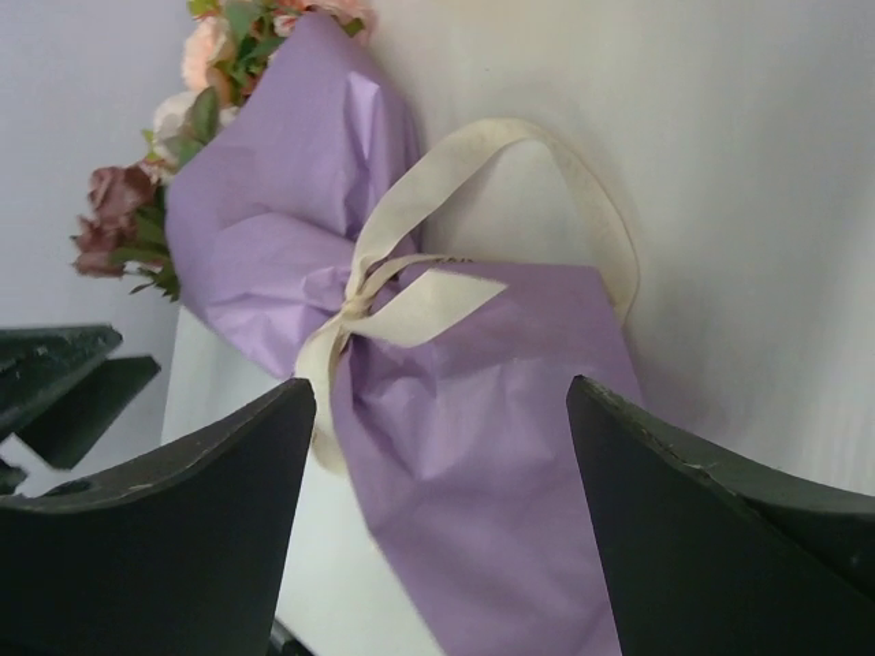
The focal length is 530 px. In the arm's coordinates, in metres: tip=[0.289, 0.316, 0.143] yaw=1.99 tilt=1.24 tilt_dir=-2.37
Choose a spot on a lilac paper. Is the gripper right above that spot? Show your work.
Lilac paper: pixel (454, 431)
Going straight down, the gripper lands at: (645, 399)
Gap right in the image ≈ -0.052 m
Gap up in the image ≈ -0.013 m
Image right, in the arm's axes = (cos(yaw), sin(yaw)) = (cos(1.99), sin(1.99)) = (-0.407, 0.913)
Image up, in the arm's axes = (-sin(yaw), cos(yaw)) = (-0.913, -0.407)
Move = gap right × image right + gap up × image up = -0.052 × (-0.407, 0.913) + (-0.013) × (-0.913, -0.407) = (0.033, -0.042) m
Goal = tip + move = (0.289, 0.316) + (0.033, -0.042) = (0.322, 0.274) m
Length of the move = √(0.033² + (-0.042)²) = 0.053 m
Lined up (within 0.02 m)? 0.053 ≥ 0.02, so no
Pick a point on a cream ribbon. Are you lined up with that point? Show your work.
Cream ribbon: pixel (439, 299)
Going straight down, the gripper lands at: (645, 399)
Gap right in the image ≈ -0.049 m
Gap up in the image ≈ 0.042 m
Image right, in the arm's axes = (cos(yaw), sin(yaw)) = (cos(1.99), sin(1.99)) = (-0.407, 0.913)
Image up, in the arm's axes = (-sin(yaw), cos(yaw)) = (-0.913, -0.407)
Move = gap right × image right + gap up × image up = -0.049 × (-0.407, 0.913) + 0.042 × (-0.913, -0.407) = (-0.018, -0.062) m
Goal = tip + move = (0.289, 0.316) + (-0.018, -0.062) = (0.271, 0.254) m
Length of the move = √((-0.018)² + (-0.062)²) = 0.065 m
Lined up (within 0.02 m)? 0.065 ≥ 0.02, so no
